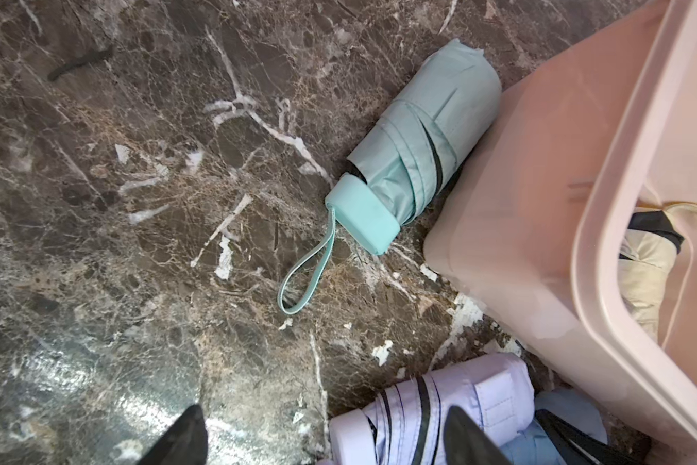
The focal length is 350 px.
### How far laterally do the gripper fingers have to travel to be aligned with the mint umbrella at <424, 134>?
right by 6.9 cm

### Homework: in the wrist camera image, how far above or below the gripper axis is the mint umbrella at <424, 134>?
up by 3.5 cm

### would 7 cm of forward travel leave the gripper short of the mint umbrella at <424, 134>
Answer yes or no.
yes

